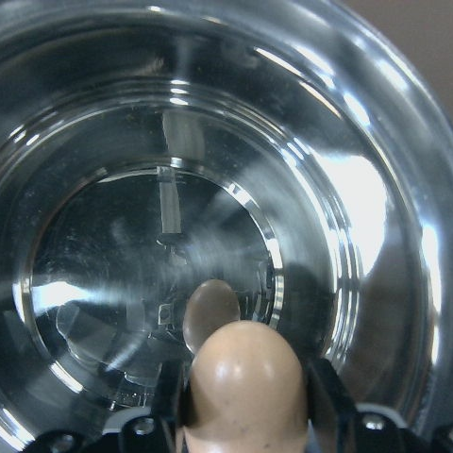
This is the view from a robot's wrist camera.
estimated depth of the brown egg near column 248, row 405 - 5.2 in.
